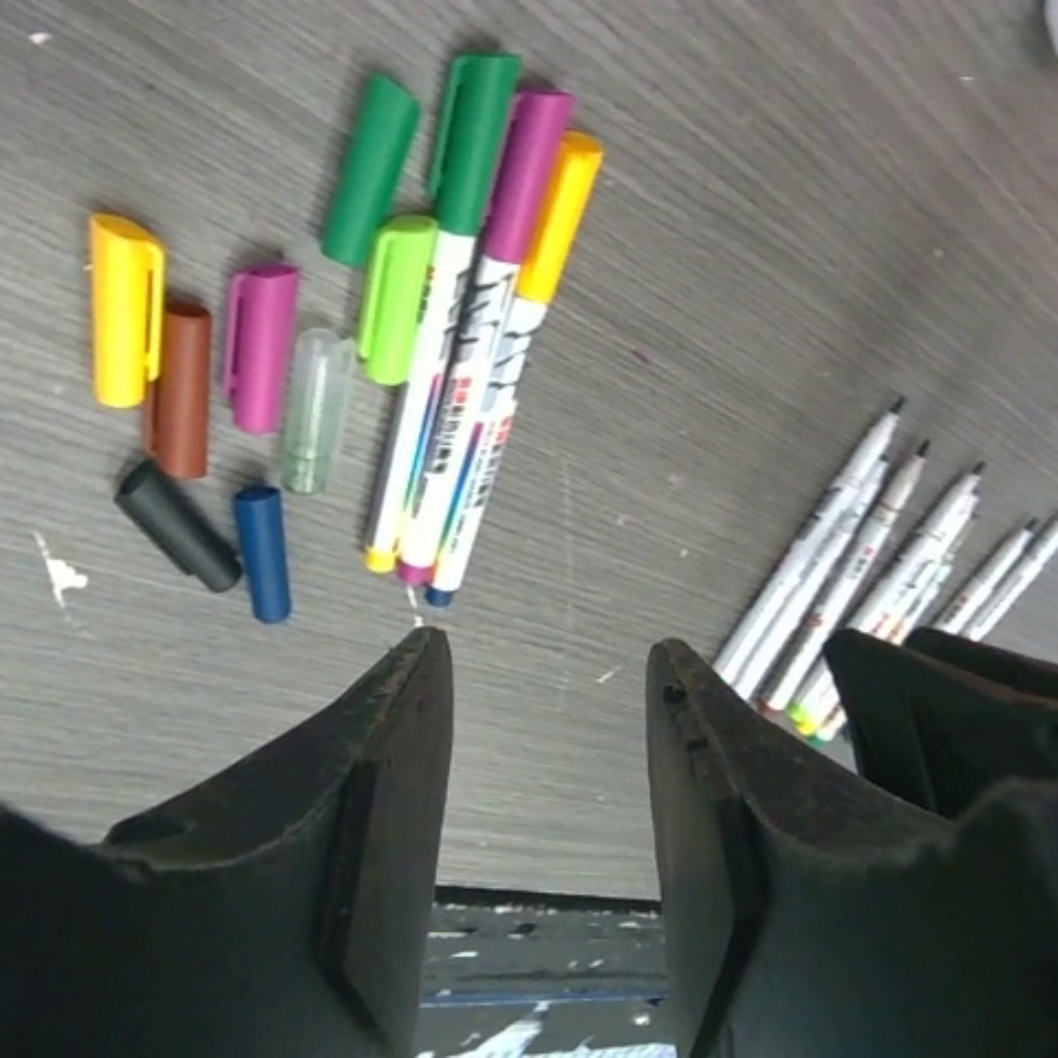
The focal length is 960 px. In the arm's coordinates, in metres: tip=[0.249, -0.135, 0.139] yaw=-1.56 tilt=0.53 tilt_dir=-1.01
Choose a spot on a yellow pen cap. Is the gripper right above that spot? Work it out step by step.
Yellow pen cap: at (128, 252)
Going straight down, the gripper lands at: (337, 364)
Error right in the picture ≈ -0.041 m
Error up in the picture ≈ 0.035 m
Picture right, in the arm's axes = (cos(yaw), sin(yaw)) = (cos(-1.56), sin(-1.56)) = (0.011, -1.000)
Picture up, in the arm's axes = (-sin(yaw), cos(yaw)) = (1.000, 0.011)
Move = error right × picture right + error up × picture up = -0.041 × (0.011, -1.000) + 0.035 × (1.000, 0.011) = (0.035, 0.041) m
New position = tip + move = (0.249, -0.135) + (0.035, 0.041) = (0.284, -0.094) m
Length of the move = √(0.035² + 0.041²) = 0.054 m
Lined up (within 0.02 m)? 0.054 ≥ 0.02, so no
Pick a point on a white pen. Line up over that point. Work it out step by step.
White pen: at (867, 452)
Going straight down, the gripper lands at: (337, 364)
Error right in the picture ≈ 0.185 m
Error up in the picture ≈ -0.071 m
Picture right, in the arm's axes = (cos(yaw), sin(yaw)) = (cos(-1.56), sin(-1.56)) = (0.011, -1.000)
Picture up, in the arm's axes = (-sin(yaw), cos(yaw)) = (1.000, 0.011)
Move = error right × picture right + error up × picture up = 0.185 × (0.011, -1.000) + (-0.071) × (1.000, 0.011) = (-0.069, -0.186) m
New position = tip + move = (0.249, -0.135) + (-0.069, -0.186) = (0.180, -0.321) m
Length of the move = √((-0.069)² + (-0.186)²) = 0.198 m
Already lined up (within 0.02 m)? 0.198 ≥ 0.02, so no
